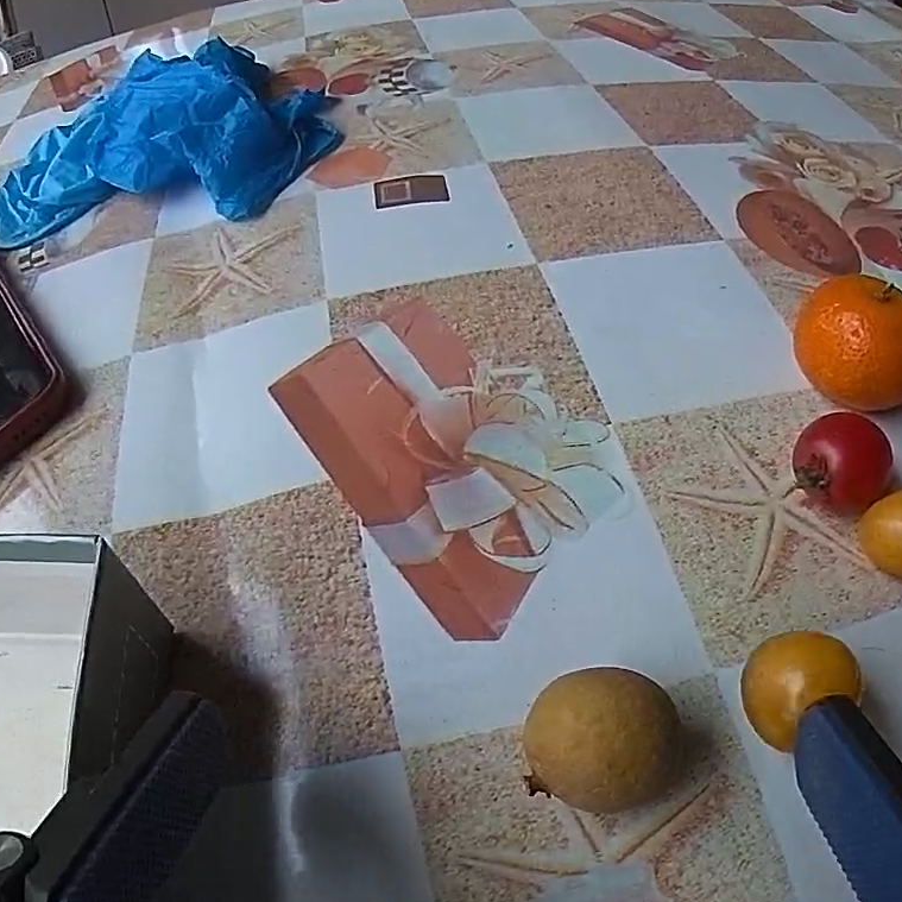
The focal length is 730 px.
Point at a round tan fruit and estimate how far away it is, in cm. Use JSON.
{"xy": [603, 729], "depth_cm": 11.2}
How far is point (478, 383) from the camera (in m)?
0.186
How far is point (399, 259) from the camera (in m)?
0.218
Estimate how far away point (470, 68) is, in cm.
31.0
